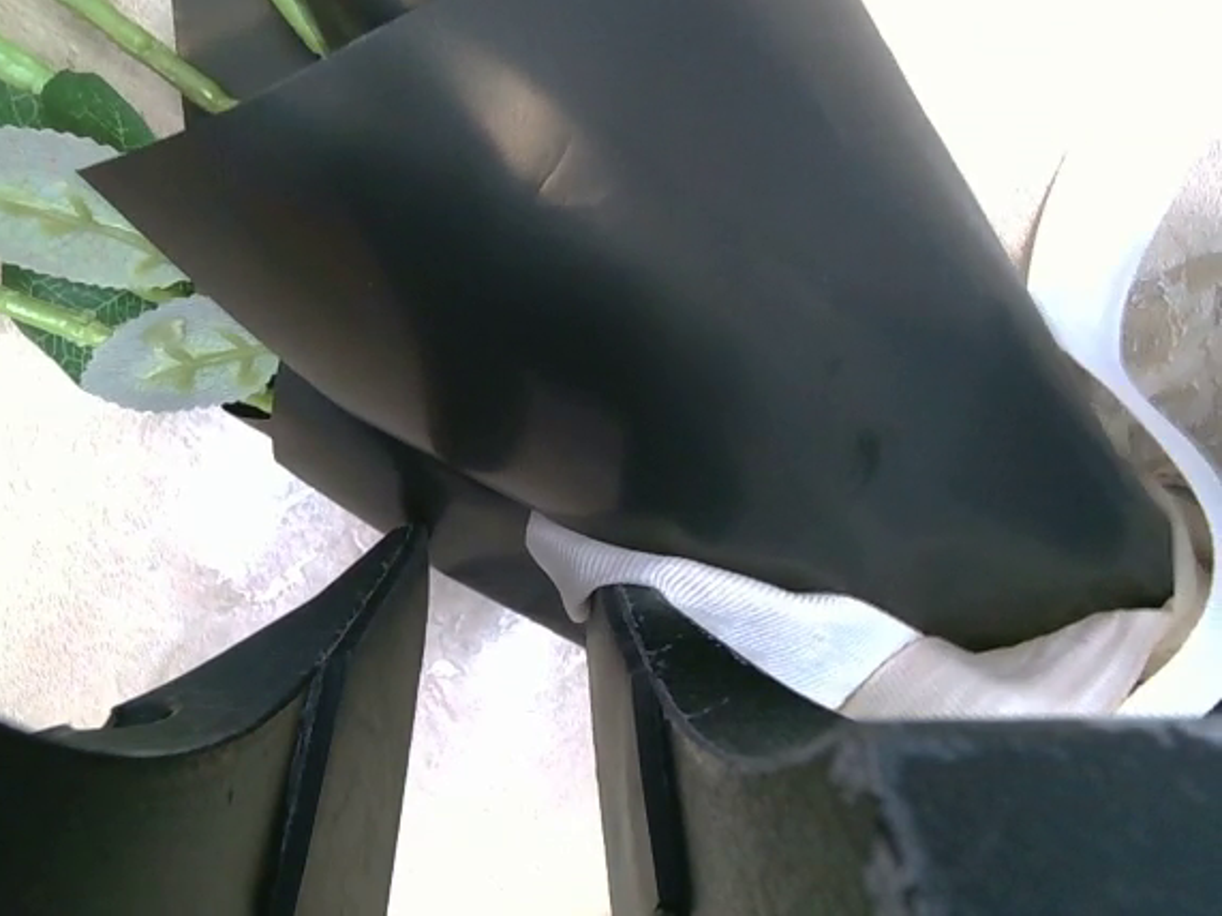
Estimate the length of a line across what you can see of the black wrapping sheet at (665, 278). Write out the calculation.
Actual size ~ 12.0 cm
Edge pixels: (315, 483), (927, 125)
Size in pixels = sqrt((927 - 315)**2 + (483 - 125)**2) = 709 px
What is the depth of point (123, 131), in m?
0.134
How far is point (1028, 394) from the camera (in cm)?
13.1
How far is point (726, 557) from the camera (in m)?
0.131
